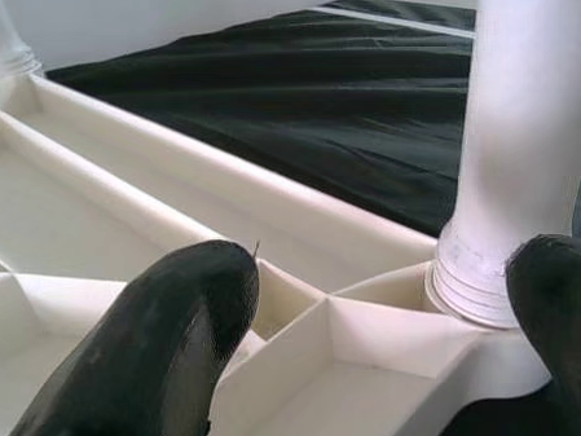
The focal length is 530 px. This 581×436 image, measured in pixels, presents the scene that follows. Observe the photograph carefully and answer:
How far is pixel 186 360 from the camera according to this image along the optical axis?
0.233 feet

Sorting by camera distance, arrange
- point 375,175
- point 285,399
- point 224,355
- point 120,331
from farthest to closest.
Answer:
point 375,175 → point 285,399 → point 224,355 → point 120,331

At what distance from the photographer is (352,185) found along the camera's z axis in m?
0.414

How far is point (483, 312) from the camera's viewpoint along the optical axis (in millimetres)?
178

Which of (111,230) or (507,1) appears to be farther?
(111,230)

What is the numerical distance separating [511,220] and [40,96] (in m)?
0.466

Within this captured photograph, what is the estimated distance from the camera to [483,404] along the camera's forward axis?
202mm

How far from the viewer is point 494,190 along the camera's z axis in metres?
0.165

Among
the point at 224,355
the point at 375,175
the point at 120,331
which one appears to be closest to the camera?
the point at 120,331

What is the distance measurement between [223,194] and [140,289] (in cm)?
24.8

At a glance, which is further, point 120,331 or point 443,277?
point 443,277

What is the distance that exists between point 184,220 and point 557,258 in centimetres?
21.9

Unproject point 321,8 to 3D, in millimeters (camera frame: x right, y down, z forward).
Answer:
(51, -339, 861)

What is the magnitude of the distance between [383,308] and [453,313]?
25mm

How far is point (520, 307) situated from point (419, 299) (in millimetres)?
113

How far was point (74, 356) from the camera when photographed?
0.065 meters

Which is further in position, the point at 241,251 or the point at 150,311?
the point at 241,251

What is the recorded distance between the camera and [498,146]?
0.159 m

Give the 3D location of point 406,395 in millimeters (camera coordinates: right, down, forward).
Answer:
(43, 66, 191)

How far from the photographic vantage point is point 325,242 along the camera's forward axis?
26.7cm

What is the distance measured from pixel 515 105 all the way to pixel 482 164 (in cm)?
2.2

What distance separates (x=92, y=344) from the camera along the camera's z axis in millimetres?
65

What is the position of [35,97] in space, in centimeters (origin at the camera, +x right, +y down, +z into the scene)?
(-23.4, -11.1, 51.1)
